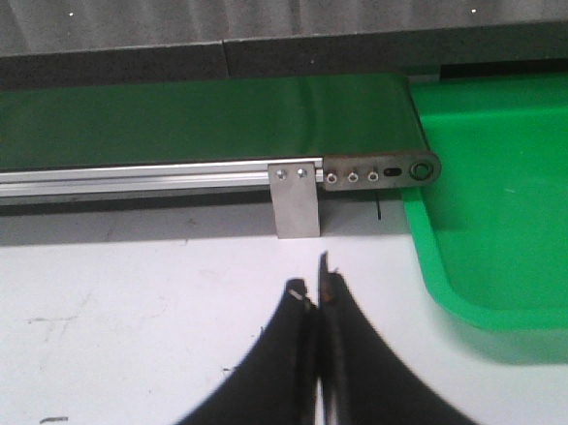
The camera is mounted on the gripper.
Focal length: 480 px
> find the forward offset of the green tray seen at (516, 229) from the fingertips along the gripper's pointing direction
22.4 cm
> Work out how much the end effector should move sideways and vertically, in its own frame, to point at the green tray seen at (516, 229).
right 15.0 cm, then down 8.7 cm
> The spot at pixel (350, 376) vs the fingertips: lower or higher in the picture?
lower
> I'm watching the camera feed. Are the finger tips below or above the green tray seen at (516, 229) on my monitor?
below
